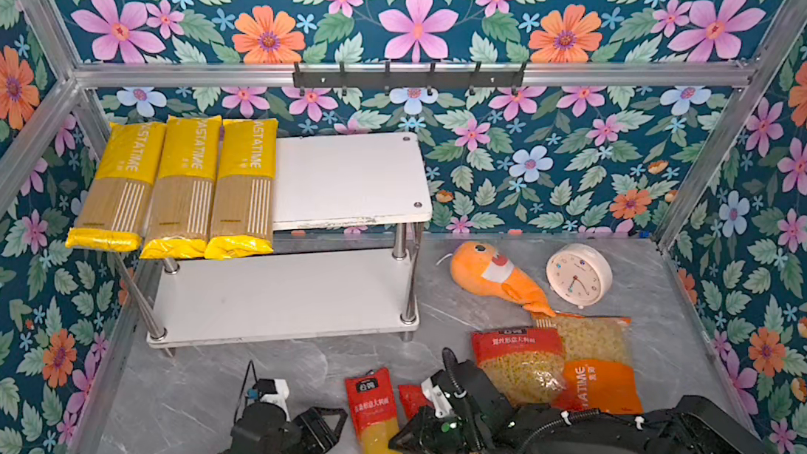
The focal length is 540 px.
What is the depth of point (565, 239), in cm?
125.6
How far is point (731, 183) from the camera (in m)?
1.047
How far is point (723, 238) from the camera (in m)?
1.077
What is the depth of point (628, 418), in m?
0.560
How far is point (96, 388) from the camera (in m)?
1.054
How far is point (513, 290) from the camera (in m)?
1.070
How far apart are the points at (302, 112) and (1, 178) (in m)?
0.501
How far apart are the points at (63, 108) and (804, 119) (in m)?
1.222
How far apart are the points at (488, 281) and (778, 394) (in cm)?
53.3
